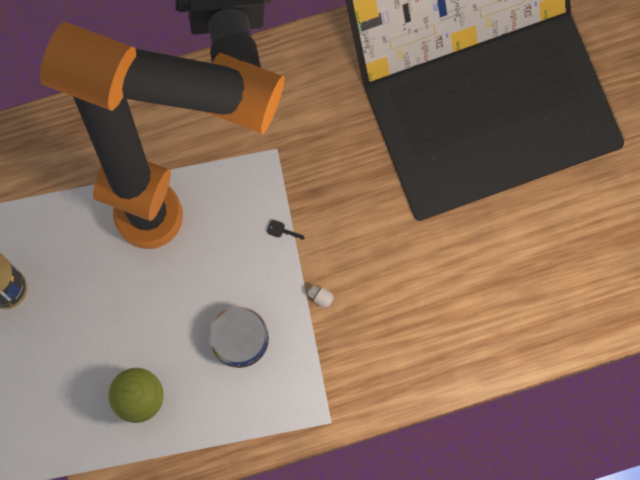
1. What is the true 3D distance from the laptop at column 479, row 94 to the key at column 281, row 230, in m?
As the crow flies, the laptop at column 479, row 94 to the key at column 281, row 230 is 0.36 m.
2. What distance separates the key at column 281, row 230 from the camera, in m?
From the lens, the key at column 281, row 230 is about 2.49 m away.
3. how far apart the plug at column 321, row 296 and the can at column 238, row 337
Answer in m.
The plug at column 321, row 296 and the can at column 238, row 337 are 0.13 m apart.
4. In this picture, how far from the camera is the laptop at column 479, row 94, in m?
Seen from the camera, the laptop at column 479, row 94 lies at a depth of 2.52 m.
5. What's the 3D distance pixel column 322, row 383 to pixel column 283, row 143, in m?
Going straight from pixel column 322, row 383 to pixel column 283, row 143 covers 0.36 m.
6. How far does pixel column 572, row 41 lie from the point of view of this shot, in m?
The camera sees pixel column 572, row 41 at a depth of 2.54 m.
